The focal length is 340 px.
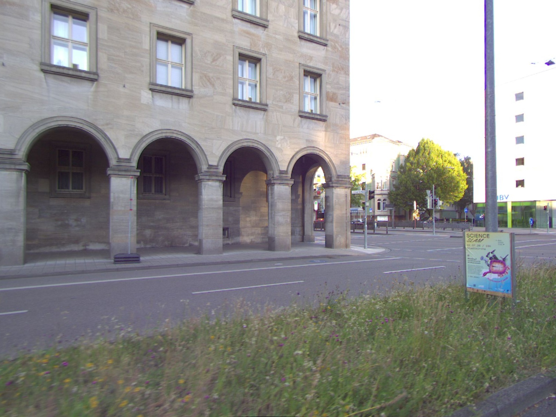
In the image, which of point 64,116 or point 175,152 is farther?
point 175,152

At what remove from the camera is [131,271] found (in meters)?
10.5

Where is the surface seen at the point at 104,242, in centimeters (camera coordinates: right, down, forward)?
(-805, 152, 1564)

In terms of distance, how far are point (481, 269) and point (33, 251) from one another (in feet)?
51.6

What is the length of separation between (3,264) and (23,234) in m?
3.74

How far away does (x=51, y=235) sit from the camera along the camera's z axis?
14536 mm

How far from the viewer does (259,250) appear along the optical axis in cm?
1572

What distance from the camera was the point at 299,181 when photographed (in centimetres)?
2146

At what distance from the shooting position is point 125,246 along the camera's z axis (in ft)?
42.5

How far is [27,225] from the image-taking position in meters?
14.1

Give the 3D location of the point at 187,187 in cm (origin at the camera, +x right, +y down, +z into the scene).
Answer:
(-472, -103, 1774)

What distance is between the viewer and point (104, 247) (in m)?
15.6

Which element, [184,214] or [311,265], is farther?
[184,214]

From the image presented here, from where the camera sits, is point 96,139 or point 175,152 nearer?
point 96,139

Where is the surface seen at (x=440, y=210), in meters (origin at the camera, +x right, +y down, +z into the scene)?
(35.98, 0.41, 77.09)

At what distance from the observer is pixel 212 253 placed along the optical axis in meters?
14.4

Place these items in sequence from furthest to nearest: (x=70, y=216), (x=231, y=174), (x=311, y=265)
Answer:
(x=231, y=174), (x=70, y=216), (x=311, y=265)

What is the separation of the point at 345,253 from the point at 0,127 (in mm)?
14146

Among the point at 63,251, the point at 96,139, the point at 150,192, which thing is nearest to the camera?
the point at 96,139

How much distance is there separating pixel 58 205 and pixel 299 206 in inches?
504

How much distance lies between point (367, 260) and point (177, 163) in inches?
410

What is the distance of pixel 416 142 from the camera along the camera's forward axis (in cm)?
6249

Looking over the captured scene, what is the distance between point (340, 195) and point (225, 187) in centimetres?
639
